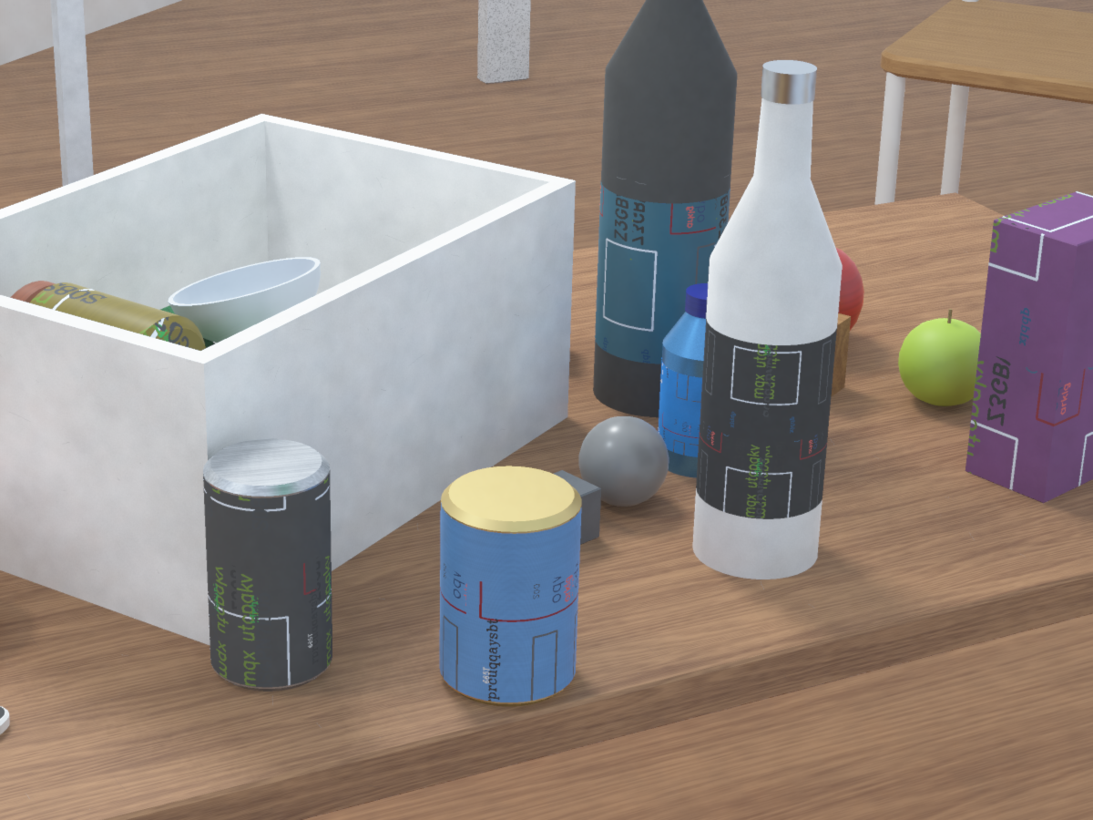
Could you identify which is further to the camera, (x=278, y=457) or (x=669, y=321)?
(x=669, y=321)

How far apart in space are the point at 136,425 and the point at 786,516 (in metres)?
0.381

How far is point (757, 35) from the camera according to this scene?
5.104 meters

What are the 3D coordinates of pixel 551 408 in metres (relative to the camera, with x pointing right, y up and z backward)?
(0.003, 0.001, -1.500)

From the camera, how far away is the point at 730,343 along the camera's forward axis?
1.264 metres

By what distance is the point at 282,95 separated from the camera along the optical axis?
454.3 centimetres

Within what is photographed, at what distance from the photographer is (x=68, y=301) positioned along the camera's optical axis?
4.231ft

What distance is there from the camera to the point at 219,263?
155.4cm

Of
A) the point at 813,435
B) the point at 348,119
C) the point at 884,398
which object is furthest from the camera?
the point at 348,119

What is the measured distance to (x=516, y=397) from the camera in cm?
145.5

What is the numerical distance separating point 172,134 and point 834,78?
56.87 inches

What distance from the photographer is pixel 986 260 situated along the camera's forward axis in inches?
72.38

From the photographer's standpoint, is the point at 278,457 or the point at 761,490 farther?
the point at 761,490

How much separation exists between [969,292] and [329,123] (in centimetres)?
275.3

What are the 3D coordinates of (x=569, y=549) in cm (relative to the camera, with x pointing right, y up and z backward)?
(1.2, -7.3, -115.2)

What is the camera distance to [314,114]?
14.512ft

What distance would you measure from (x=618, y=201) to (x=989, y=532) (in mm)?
329

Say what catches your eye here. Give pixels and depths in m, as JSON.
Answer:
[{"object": "can", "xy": [269, 563], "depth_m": 1.148}, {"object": "bottle", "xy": [769, 353], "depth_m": 1.256}]
